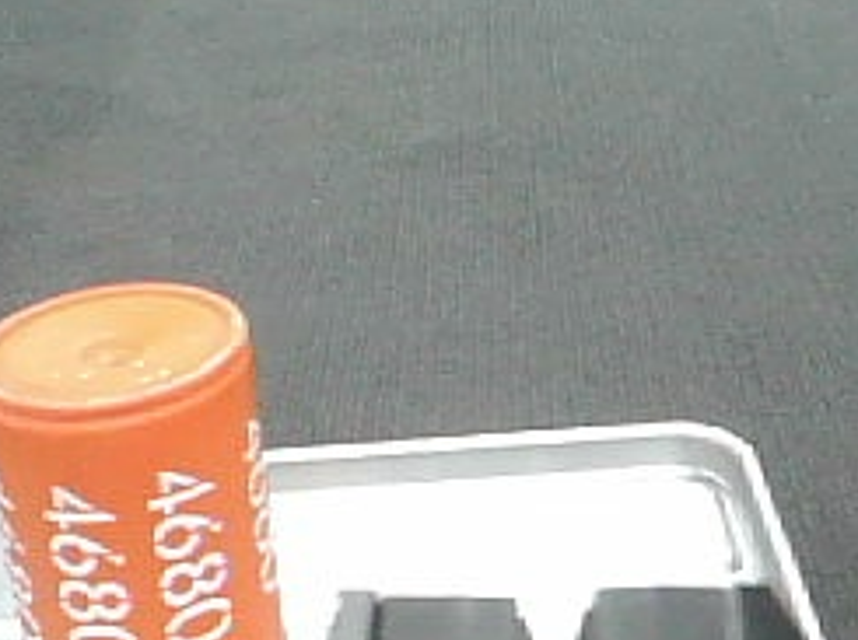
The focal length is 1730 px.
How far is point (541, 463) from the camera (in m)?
0.404
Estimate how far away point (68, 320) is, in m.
0.308
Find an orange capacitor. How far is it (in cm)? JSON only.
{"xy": [110, 393], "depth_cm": 28.3}
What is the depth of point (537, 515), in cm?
38.9
